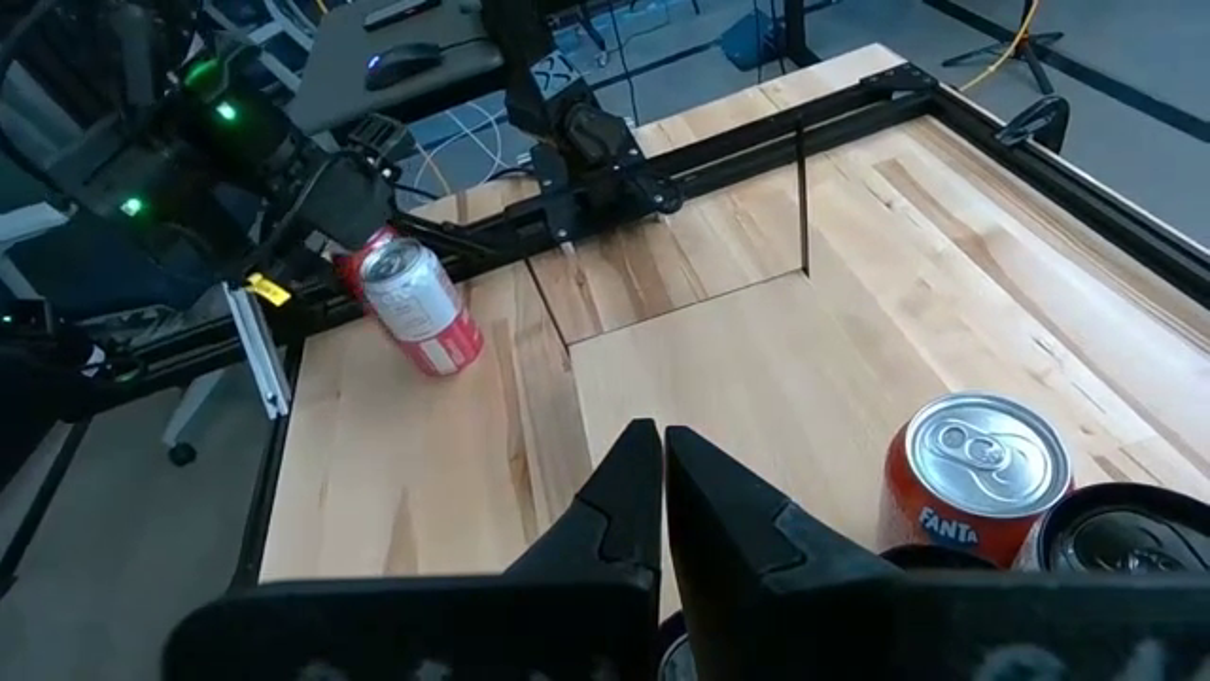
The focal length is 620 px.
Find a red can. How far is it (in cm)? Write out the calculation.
Position in the image: (420, 311)
Endpoints: (386, 329), (448, 277)
Apparent size = sqrt((448 - 386)**2 + (329 - 277)**2) = 81 px
Real size ~ 6.9 cm
Depth = focal length * real size / apparent size = 620 * 6.9 / 81 = 52.8 cm
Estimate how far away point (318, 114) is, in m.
0.99
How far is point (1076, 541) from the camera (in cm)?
17.2
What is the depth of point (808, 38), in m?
2.79
